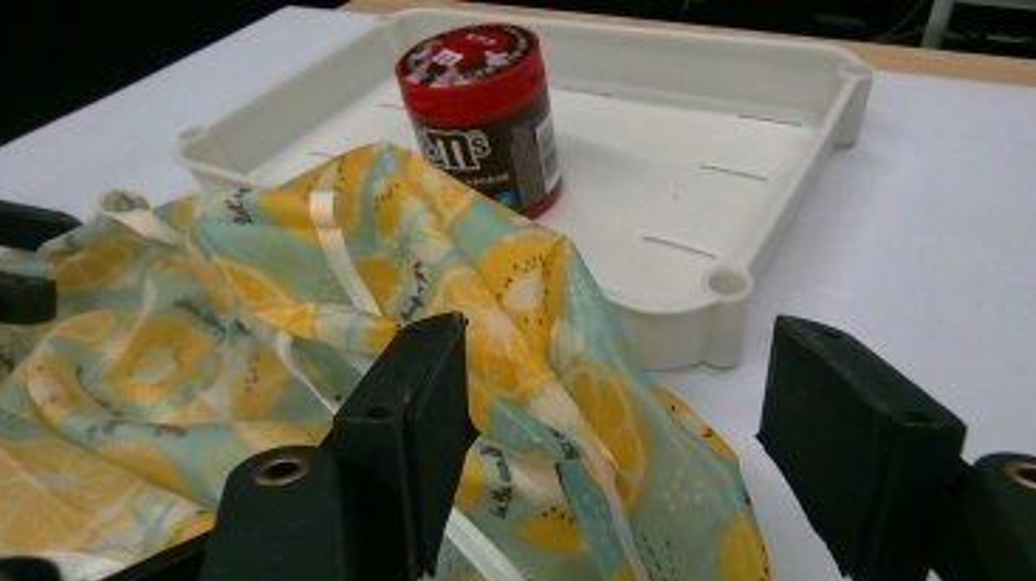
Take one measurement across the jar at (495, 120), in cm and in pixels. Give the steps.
Real size ≈ 5.8 cm
Edge pixels: (417, 134), (548, 112)
Apparent size = √((548 − 417)² + (134 − 112)²) = 133 px
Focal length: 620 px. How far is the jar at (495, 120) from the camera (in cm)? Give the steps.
Depth = focal length × real size ÷ apparent size = 620 × 5.8 ÷ 133 = 27.0 cm
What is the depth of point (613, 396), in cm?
16.7
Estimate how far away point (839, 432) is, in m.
0.081
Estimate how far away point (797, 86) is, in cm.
32.2
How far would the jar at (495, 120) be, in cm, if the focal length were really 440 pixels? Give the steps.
Depth = focal length × real size ÷ apparent size = 440 × 5.8 ÷ 133 = 19.2 cm
